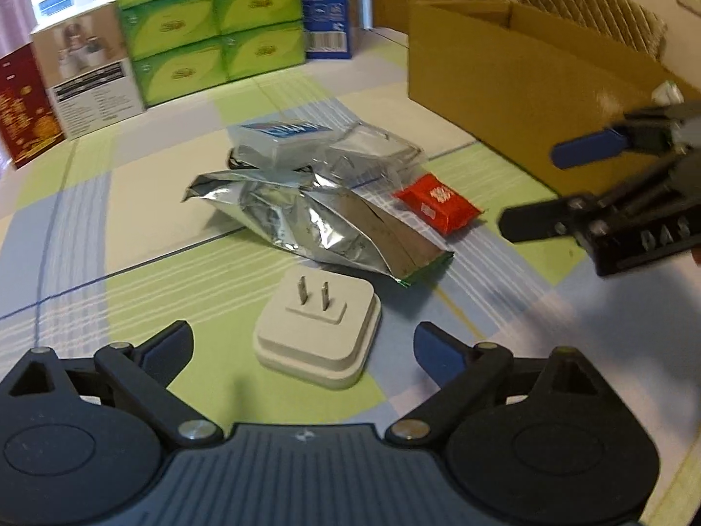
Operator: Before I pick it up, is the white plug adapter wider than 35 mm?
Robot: yes
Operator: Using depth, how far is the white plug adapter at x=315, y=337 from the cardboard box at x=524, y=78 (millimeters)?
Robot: The distance is about 279 mm.
